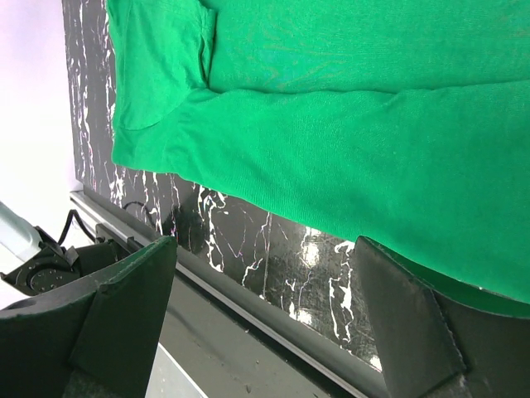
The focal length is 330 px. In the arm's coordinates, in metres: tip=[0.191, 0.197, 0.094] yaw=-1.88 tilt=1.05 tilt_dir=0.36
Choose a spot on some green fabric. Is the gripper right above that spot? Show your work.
Green fabric: pixel (418, 169)
Spot straight below the gripper: (356, 223)
Gap right in the picture ≈ 0.036 m
Gap up in the picture ≈ 0.033 m
Picture right, in the arm's axes = (cos(yaw), sin(yaw)) = (cos(-1.88), sin(-1.88)) = (-0.304, -0.953)
Picture up, in the arm's axes = (-sin(yaw), cos(yaw)) = (0.953, -0.304)
Move = gap right × picture right + gap up × picture up = 0.036 × (-0.304, -0.953) + 0.033 × (0.953, -0.304) = (0.021, -0.044) m
Target = tip + move = (0.191, 0.197) + (0.021, -0.044) = (0.212, 0.153) m
Length of the move = √(0.021² + (-0.044)²) = 0.049 m
Lined up (within 0.02 m)? 0.049 ≥ 0.02, so no
